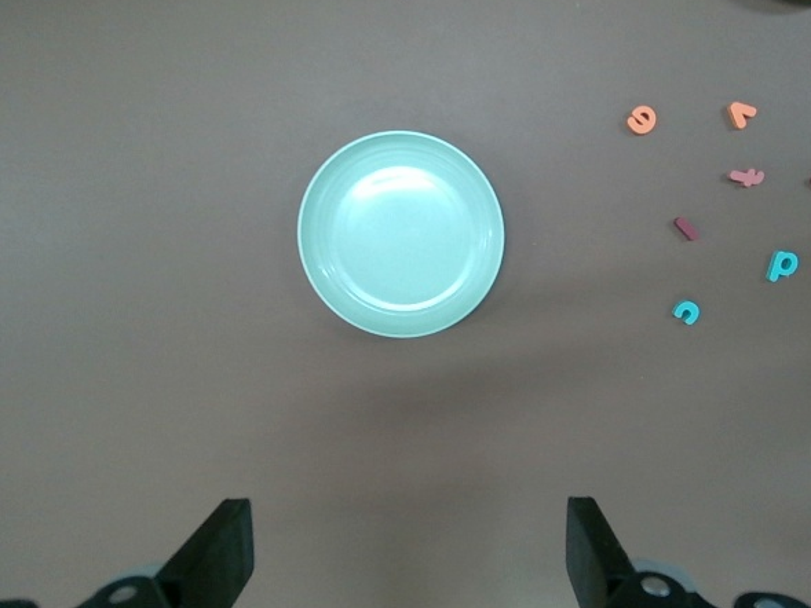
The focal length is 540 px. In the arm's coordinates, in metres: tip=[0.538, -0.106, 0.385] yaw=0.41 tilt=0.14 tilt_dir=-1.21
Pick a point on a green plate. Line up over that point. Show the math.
Green plate: at (401, 233)
Where the gripper would land: (436, 281)
Gap right in the image ≈ -0.034 m
Gap up in the image ≈ 0.049 m
Image right, in the arm's axes = (cos(yaw), sin(yaw)) = (cos(0.41), sin(0.41)) = (0.917, 0.399)
Image up, in the arm's axes = (-sin(yaw), cos(yaw)) = (-0.399, 0.917)
Move = gap right × image right + gap up × image up = -0.034 × (0.917, 0.399) + 0.049 × (-0.399, 0.917) = (-0.051, 0.031) m
Target = tip + move = (0.538, -0.106) + (-0.051, 0.031) = (0.487, -0.075) m
Distance to move = √((-0.051)² + 0.031²) = 0.060 m
Lined up before the move (within 0.02 m)? 0.060 ≥ 0.02, so no
